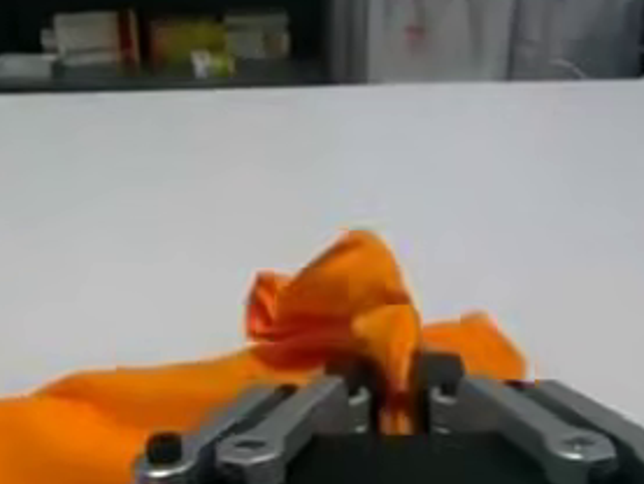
### How far does the spot at pixel (591, 117) lie from the point of view of this shot in centimetres? Use a full sentence.
The distance from the camera to the spot at pixel (591, 117) is 60.0 centimeters.

### How far does the spot at pixel (215, 350) lie from the point of view of this shot in centimetres? Use a full sentence.
The distance from the camera to the spot at pixel (215, 350) is 36.9 centimeters.

### How far does the spot at pixel (261, 238) lie from the point of view of this shot in centimetres? Use a full sentence.
The distance from the camera to the spot at pixel (261, 238) is 45.5 centimeters.

### How far does the spot at pixel (468, 40) lie from the point of view of this shot in centimetres? Use a full sentence.
The distance from the camera to the spot at pixel (468, 40) is 155.3 centimeters.

### How far does the spot at pixel (131, 417) lie from the point of view of this shot in centimetres? Use a full sentence.
The distance from the camera to the spot at pixel (131, 417) is 30.4 centimeters.

### How far does the spot at pixel (212, 117) lie from the point of view of this shot in centimetres? Use a full sentence.
The distance from the camera to the spot at pixel (212, 117) is 60.7 centimeters.

### What distance separates the spot at pixel (240, 275) from the camera in centimetres? Use a full sentence.
The estimated depth of the spot at pixel (240, 275) from the camera is 42.2 centimeters.

